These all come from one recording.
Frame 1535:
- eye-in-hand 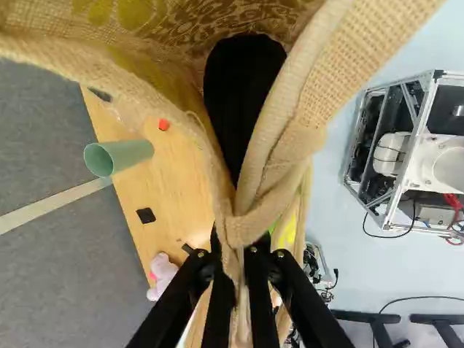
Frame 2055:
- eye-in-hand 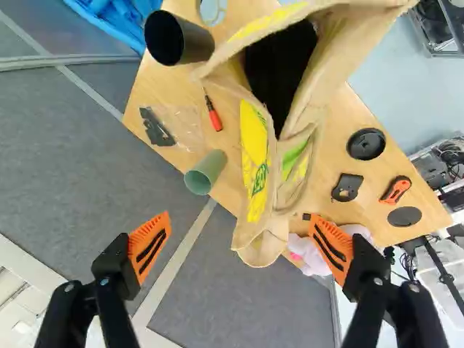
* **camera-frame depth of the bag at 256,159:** 454 mm
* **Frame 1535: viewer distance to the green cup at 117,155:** 464 mm
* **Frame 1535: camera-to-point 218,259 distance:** 120 mm
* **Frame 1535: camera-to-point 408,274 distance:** 1205 mm
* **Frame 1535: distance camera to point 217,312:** 86 mm
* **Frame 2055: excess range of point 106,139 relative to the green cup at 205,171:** 172 mm
